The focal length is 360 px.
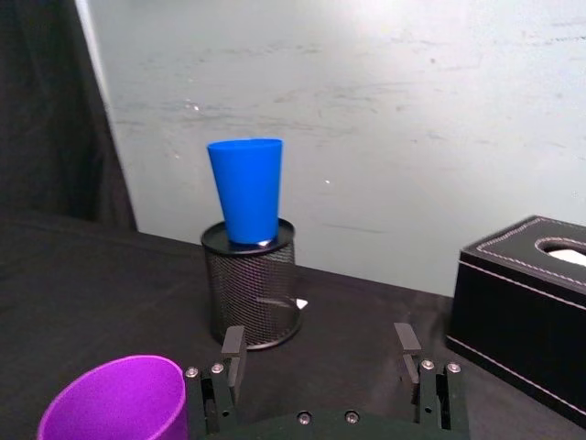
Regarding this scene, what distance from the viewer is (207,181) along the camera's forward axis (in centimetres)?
88.2

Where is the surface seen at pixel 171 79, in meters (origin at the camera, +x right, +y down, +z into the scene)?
(-0.281, -0.329, 0.834)

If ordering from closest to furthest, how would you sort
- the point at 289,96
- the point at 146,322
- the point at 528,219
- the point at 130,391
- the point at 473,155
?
the point at 130,391
the point at 528,219
the point at 146,322
the point at 473,155
the point at 289,96

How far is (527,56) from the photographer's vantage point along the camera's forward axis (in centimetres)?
49.9

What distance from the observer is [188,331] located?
0.353 m

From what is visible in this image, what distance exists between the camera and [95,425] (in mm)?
183

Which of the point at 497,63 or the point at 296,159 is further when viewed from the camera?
the point at 296,159

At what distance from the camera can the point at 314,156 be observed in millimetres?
715

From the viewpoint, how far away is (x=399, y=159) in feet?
2.080

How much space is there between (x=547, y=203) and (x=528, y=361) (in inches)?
15.09

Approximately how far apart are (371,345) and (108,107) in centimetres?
94.7

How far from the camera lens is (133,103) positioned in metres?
0.922

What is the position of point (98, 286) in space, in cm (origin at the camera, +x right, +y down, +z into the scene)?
(-23.9, 8.1, 44.2)

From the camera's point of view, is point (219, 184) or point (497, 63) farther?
point (497, 63)

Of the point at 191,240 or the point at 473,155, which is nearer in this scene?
the point at 473,155

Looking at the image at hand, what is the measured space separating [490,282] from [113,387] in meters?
0.257

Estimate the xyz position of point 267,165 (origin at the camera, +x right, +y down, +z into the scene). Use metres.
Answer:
(-0.019, -0.043, 0.282)

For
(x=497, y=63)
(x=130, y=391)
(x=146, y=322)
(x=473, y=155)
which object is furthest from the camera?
(x=473, y=155)

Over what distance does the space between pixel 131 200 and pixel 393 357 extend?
37.43 inches

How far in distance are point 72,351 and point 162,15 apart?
73.7cm

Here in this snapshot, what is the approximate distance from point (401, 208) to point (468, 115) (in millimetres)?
190

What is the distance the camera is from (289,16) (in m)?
0.647

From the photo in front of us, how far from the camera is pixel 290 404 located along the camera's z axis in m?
0.265
